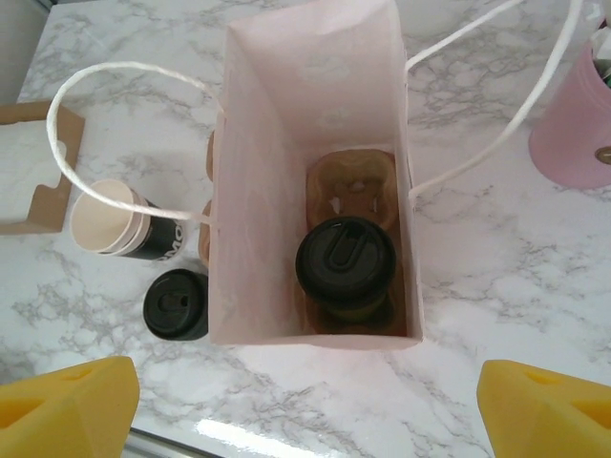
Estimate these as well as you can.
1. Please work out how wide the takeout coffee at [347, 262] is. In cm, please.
Somewhere near 8.6 cm.
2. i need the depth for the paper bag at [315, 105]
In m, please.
The camera is 0.344 m from the paper bag at [315, 105].
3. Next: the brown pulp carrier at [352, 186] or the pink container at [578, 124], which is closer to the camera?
That's the pink container.
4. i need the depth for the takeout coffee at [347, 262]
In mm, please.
Roughly 320 mm from the viewpoint.
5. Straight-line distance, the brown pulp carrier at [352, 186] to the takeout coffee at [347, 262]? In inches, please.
I get 6.9 in.
